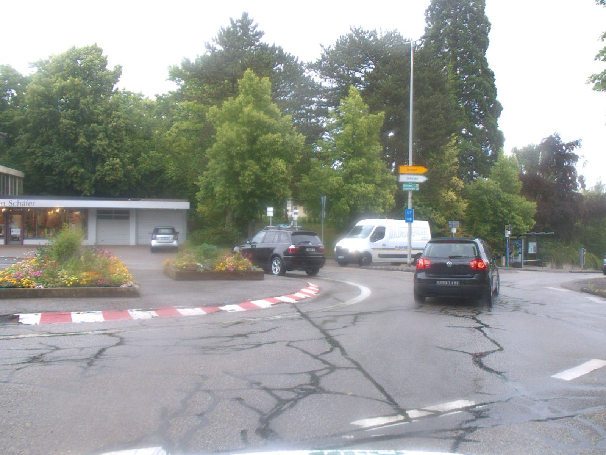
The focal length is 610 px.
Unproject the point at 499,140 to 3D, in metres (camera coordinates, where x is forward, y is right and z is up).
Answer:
(58.96, 19.12, 8.04)

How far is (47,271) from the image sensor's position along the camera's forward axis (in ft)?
44.0

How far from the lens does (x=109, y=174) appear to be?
56737mm

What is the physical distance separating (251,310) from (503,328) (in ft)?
16.1

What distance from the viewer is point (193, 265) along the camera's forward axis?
17.4m

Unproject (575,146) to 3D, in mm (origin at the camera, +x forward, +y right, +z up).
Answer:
(56296, 25515, 7211)

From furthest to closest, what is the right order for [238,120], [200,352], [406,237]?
[238,120] > [406,237] > [200,352]

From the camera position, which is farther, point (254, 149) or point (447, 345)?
point (254, 149)

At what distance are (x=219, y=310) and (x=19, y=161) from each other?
5411 cm

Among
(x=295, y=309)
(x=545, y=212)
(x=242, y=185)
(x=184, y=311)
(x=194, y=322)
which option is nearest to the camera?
(x=194, y=322)

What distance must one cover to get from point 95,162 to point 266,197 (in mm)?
27818

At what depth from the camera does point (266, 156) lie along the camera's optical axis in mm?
36765

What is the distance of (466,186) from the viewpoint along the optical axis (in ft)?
165

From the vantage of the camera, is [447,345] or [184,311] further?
[184,311]

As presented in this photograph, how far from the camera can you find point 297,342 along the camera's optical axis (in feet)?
28.4

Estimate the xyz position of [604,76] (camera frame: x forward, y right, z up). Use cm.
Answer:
(1384, 695, 332)

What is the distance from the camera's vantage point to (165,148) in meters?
62.6

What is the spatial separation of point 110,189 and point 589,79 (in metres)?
51.7

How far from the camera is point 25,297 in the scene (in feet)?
40.1

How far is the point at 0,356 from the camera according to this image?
7.67 m

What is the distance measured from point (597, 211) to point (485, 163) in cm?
1133

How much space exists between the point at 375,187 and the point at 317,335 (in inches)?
1239
